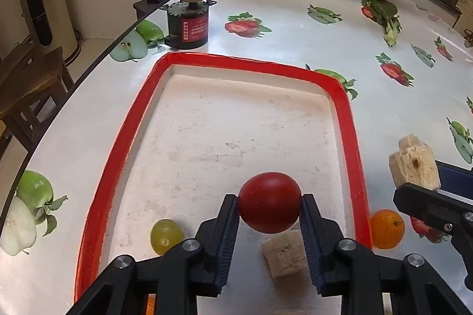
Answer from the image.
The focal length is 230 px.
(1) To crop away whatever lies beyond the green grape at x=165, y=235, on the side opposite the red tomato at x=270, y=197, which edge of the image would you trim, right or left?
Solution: Left.
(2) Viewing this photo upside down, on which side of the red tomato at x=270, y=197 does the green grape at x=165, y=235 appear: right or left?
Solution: Right.
